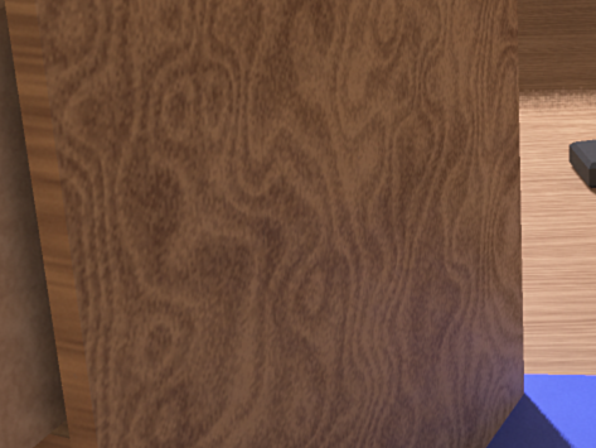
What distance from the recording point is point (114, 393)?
0.275m

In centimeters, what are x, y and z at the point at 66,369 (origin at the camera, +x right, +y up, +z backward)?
(-4.1, -2.5, -26.8)

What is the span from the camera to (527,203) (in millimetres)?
635

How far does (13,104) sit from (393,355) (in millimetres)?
161

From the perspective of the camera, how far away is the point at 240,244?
309mm

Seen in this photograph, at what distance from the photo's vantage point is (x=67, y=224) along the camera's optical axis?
0.255 m

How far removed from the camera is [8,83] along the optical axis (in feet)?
0.832

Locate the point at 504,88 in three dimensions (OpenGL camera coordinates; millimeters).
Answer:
(61, 39, -438)

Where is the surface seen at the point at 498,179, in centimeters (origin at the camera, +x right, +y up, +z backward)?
(5.9, 1.3, -44.3)

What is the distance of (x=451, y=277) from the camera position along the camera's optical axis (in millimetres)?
419

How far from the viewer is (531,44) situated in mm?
837

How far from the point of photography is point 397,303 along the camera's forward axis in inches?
15.22

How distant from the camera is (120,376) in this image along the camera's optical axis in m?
0.276
